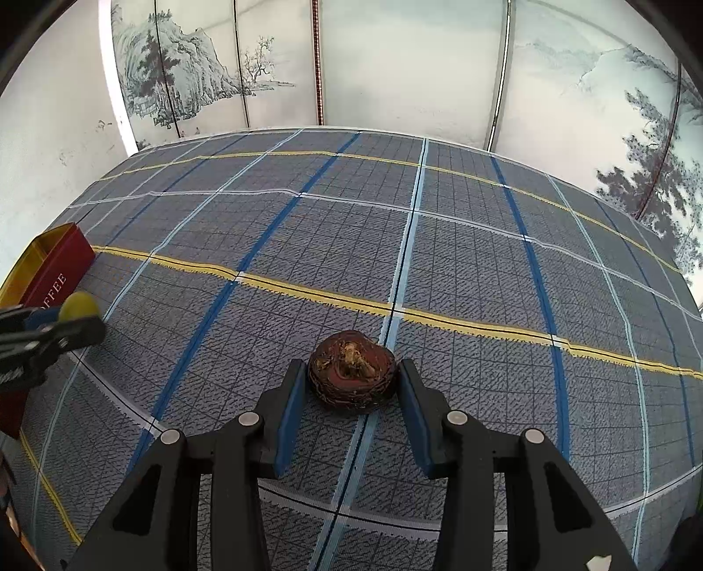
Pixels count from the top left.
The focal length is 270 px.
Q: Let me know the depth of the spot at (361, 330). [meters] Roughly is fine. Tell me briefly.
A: The z-distance from the camera to the spot at (361, 330) is 0.14 m.
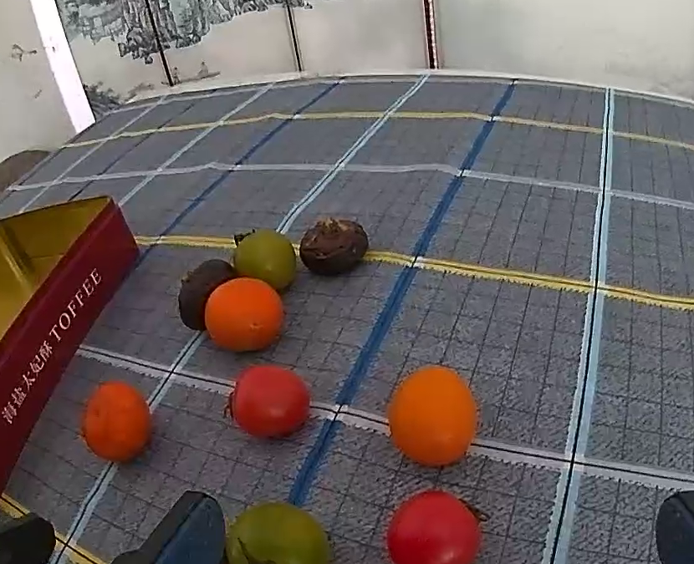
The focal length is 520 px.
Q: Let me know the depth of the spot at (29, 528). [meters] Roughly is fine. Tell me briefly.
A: The z-distance from the camera to the spot at (29, 528) is 0.13 m.
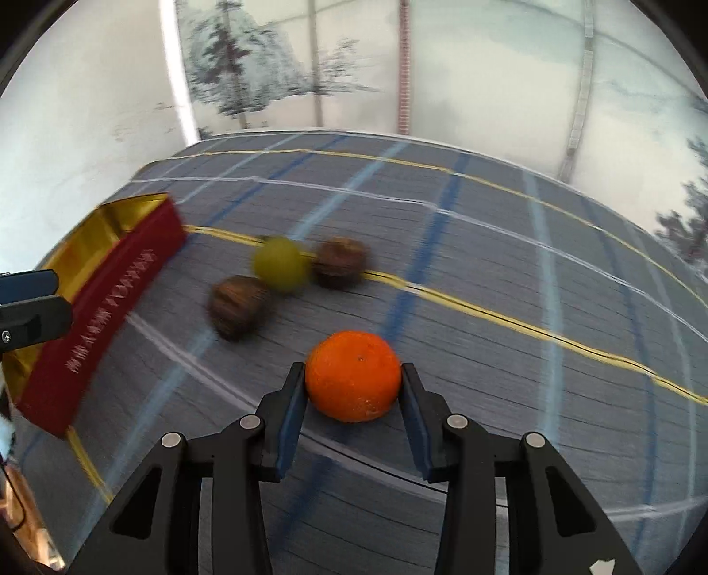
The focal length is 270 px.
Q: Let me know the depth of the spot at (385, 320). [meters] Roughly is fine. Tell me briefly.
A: The z-distance from the camera to the spot at (385, 320) is 0.16 m.
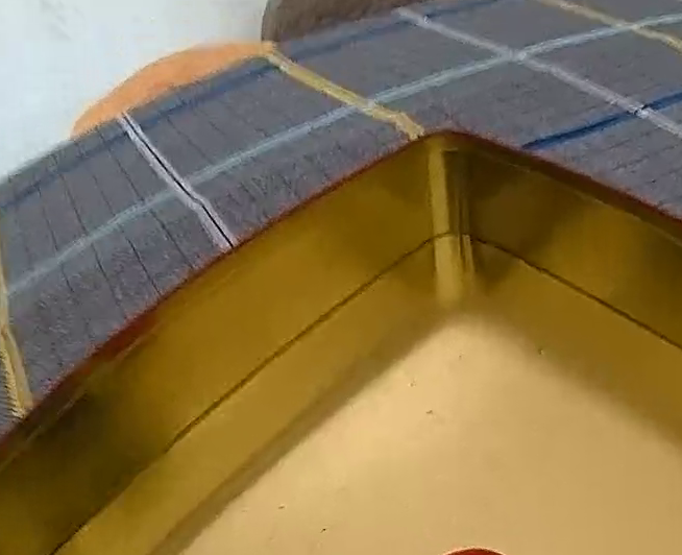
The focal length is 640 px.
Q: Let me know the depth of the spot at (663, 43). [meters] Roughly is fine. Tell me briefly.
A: The z-distance from the camera to the spot at (663, 43) is 0.39 m.
